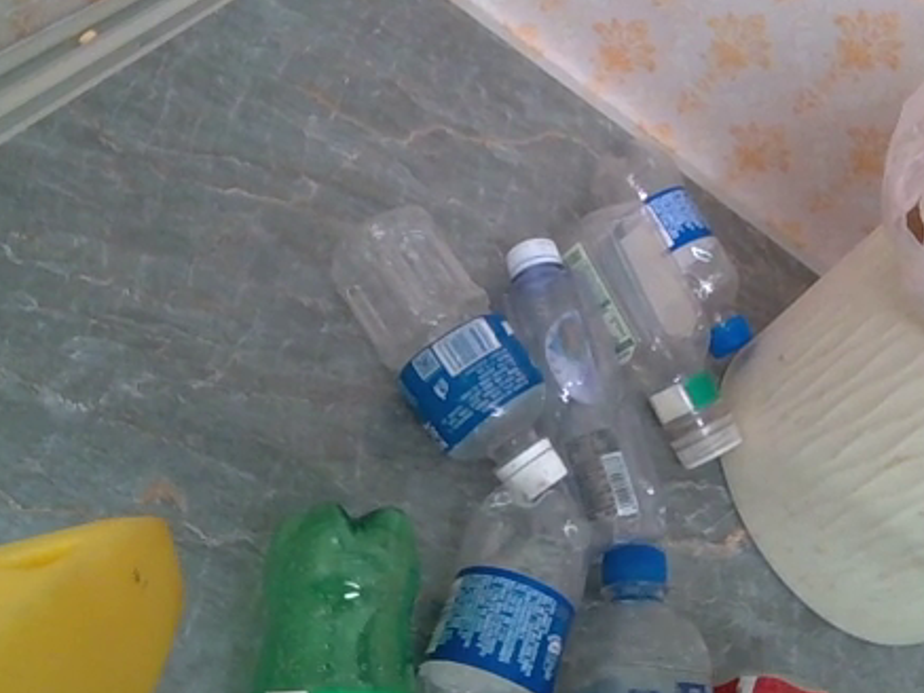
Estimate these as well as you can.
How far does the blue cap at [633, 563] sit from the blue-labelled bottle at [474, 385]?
about 4.6 in
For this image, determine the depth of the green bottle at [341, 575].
about 12.6 in
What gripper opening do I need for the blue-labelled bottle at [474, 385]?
about 2.4 in
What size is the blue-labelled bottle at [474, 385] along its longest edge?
about 6.3 in
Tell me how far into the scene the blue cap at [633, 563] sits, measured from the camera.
about 16.0 in
